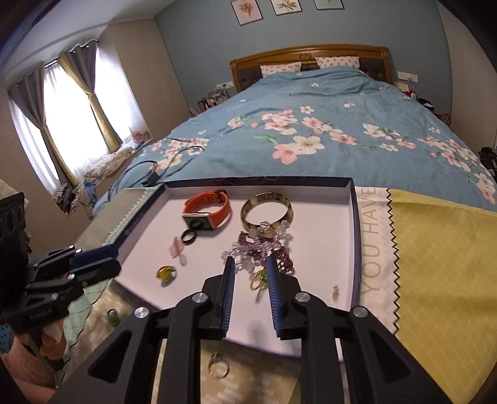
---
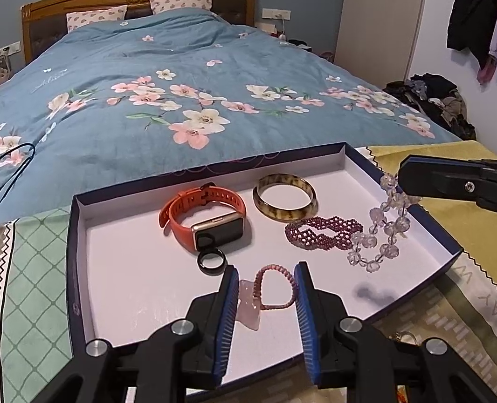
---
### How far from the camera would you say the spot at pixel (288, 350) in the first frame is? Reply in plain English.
The spot at pixel (288, 350) in the first frame sits about 11.7 centimeters away.

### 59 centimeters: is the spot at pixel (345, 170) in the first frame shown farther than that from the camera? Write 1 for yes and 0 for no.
0

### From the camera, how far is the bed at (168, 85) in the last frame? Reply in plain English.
The depth is 70.9 centimeters.

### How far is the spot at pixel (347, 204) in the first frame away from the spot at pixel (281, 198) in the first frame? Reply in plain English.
About 8.3 centimeters apart.

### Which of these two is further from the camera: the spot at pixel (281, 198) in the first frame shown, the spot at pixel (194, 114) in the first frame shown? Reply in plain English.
My answer is the spot at pixel (194, 114) in the first frame shown.

